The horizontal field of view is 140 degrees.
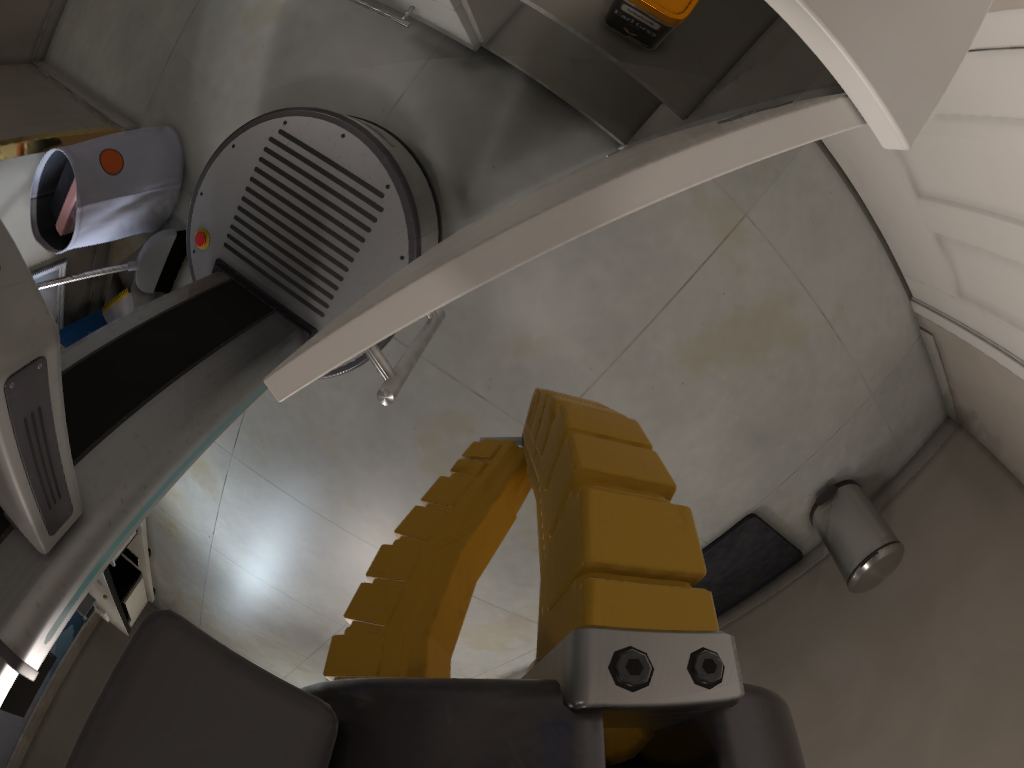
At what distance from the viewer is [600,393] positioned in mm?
1085

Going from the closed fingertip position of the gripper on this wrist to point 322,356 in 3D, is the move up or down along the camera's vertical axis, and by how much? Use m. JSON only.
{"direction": "up", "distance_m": 0.037}

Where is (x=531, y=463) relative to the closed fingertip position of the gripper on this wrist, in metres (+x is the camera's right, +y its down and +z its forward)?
(-0.005, -0.001, -0.032)

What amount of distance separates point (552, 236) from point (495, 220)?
0.155 meters

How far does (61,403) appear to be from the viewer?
189mm

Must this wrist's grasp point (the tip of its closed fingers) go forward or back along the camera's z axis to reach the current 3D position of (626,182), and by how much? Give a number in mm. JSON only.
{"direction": "forward", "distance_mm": 22}

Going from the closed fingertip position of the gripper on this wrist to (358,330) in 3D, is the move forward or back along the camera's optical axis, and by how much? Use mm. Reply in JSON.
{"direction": "forward", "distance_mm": 61}

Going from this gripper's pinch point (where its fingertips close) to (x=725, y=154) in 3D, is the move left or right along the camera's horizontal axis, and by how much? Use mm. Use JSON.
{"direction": "right", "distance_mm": 86}

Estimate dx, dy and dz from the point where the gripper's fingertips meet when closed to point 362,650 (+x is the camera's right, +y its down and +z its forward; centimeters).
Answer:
(-4.2, 3.6, -6.5)

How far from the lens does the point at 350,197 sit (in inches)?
25.66

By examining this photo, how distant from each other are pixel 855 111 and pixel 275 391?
35.6 centimetres

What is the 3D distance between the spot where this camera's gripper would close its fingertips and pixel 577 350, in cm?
91.3

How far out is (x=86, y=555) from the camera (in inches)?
9.77

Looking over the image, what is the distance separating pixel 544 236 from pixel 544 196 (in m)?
0.132

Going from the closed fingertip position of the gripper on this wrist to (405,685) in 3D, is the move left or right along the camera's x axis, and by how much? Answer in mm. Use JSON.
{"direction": "left", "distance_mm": 21}

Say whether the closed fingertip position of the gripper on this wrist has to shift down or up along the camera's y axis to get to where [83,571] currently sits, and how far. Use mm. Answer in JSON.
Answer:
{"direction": "down", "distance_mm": 177}

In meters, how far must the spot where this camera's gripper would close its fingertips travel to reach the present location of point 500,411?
0.991

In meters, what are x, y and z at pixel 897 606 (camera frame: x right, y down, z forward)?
(1.393, 0.804, 0.890)

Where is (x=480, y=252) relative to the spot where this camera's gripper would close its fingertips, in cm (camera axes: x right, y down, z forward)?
(-2.4, -8.1, 4.1)

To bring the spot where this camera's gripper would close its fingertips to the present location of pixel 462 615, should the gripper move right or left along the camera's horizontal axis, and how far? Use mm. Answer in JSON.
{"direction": "left", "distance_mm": 22}
